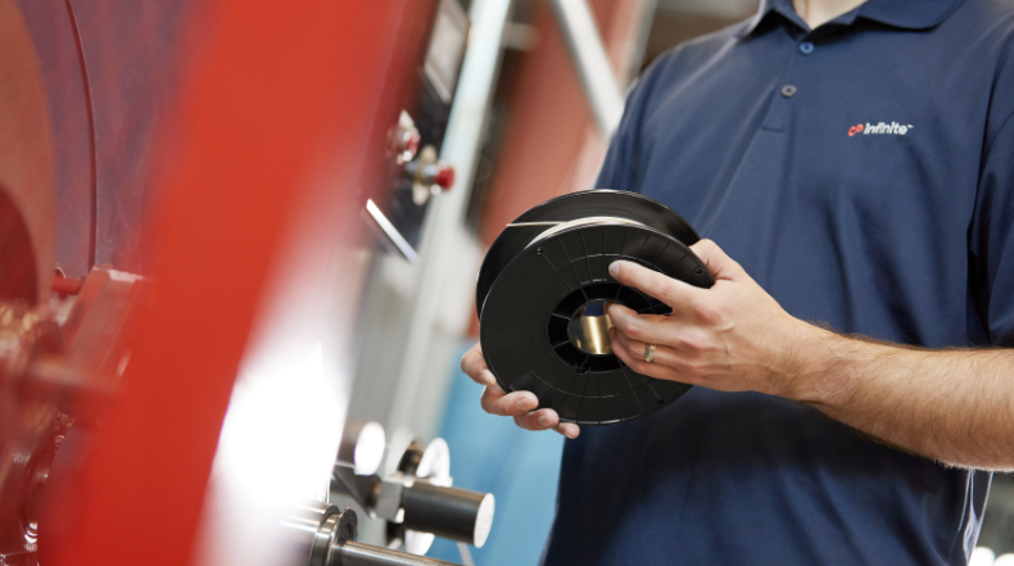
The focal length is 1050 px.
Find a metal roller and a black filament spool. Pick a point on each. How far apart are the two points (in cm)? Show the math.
Metal roller: pixel (448, 512), depth: about 100.8 cm
Black filament spool: pixel (570, 285), depth: about 82.2 cm
Gap in the image plane: about 24.3 cm
Depth gap = 100.8 - 82.2 = 18.6 cm
Straight-line distance = sqrt(gap in the image plane^2 + depth gap^2) = sqrt(24.3^2 + 18.6^2) = 30.6 cm
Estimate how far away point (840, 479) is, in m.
0.964
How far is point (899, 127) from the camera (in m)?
1.038
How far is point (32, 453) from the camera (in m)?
0.631
